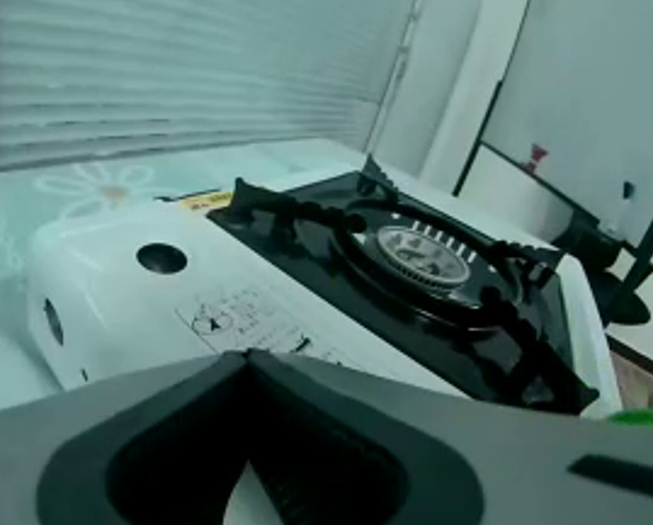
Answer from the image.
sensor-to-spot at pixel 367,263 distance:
21 centimeters
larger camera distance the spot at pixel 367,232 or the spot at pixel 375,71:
the spot at pixel 375,71
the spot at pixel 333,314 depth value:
17 centimeters
